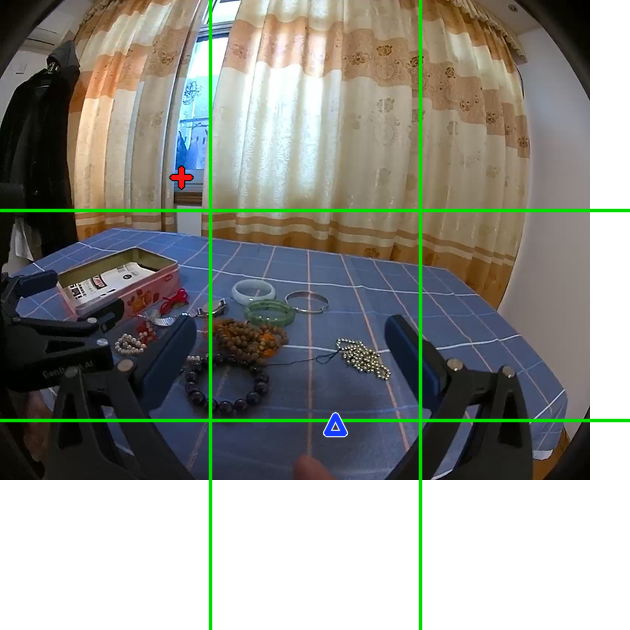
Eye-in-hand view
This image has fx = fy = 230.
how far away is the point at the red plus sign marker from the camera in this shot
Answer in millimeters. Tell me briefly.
About 1031 millimetres.
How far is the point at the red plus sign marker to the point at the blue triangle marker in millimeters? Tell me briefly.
~1185 millimetres
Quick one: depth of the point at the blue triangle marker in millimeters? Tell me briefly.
Maybe 155 millimetres.
